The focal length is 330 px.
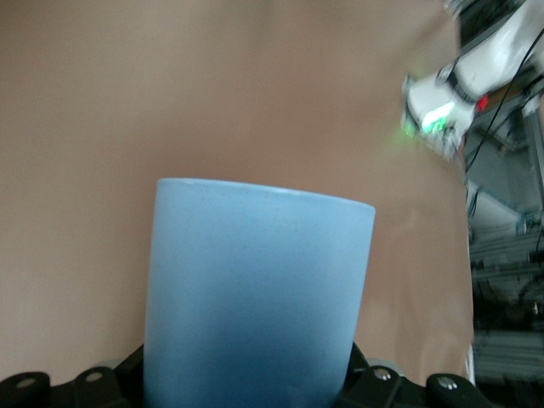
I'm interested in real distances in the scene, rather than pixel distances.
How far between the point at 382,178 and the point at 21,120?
2.258 ft

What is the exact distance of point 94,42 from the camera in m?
0.526

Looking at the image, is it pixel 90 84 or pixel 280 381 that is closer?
pixel 280 381

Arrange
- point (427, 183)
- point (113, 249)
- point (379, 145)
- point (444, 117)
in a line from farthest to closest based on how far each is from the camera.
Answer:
point (444, 117) → point (427, 183) → point (379, 145) → point (113, 249)

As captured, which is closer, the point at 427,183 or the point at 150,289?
the point at 150,289

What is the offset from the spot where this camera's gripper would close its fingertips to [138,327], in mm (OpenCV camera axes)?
(-170, 97, 272)

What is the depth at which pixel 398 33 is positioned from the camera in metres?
1.033

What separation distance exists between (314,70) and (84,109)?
0.505 meters

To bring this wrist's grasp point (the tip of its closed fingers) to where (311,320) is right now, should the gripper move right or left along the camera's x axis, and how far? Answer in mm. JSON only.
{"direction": "right", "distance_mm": 20}

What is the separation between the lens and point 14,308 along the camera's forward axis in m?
0.380

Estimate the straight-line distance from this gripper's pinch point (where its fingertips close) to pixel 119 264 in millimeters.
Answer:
347

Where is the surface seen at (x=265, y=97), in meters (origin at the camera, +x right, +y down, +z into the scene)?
(-0.018, -0.225, 0.670)

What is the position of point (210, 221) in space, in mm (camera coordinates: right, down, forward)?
(-16, 3, 83)

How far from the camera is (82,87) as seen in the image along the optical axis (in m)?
0.494

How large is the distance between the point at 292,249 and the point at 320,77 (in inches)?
30.21

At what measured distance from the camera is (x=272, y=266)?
84 mm

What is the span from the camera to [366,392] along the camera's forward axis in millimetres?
99

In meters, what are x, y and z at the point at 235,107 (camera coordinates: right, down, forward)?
(-0.074, -0.190, 0.626)

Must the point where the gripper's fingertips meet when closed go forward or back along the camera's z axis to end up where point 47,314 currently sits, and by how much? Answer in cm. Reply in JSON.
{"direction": "forward", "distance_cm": 22.9}

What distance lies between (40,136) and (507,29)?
3.338 feet

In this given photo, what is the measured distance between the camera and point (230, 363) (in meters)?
0.087

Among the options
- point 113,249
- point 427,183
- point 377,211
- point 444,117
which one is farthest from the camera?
point 444,117

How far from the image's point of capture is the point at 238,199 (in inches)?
3.20

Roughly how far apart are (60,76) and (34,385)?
0.517 metres

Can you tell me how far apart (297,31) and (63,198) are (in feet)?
2.074

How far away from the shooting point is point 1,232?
39.5 cm

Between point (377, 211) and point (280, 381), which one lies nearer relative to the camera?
point (280, 381)
